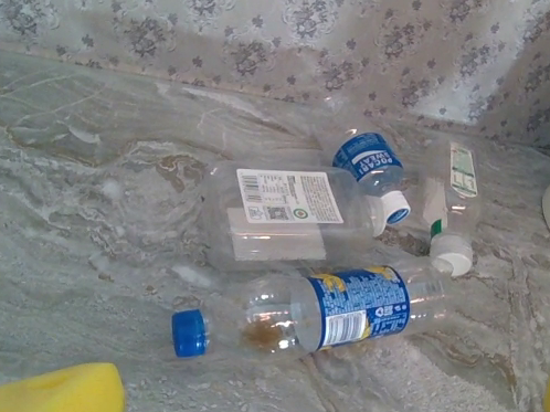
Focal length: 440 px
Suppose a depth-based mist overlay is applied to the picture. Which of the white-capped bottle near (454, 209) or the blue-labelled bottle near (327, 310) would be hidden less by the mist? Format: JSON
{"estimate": "the blue-labelled bottle"}
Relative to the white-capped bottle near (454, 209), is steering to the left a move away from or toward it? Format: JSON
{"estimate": "away from"}
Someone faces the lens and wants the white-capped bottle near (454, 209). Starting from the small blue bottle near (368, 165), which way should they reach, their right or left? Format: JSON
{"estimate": "left"}
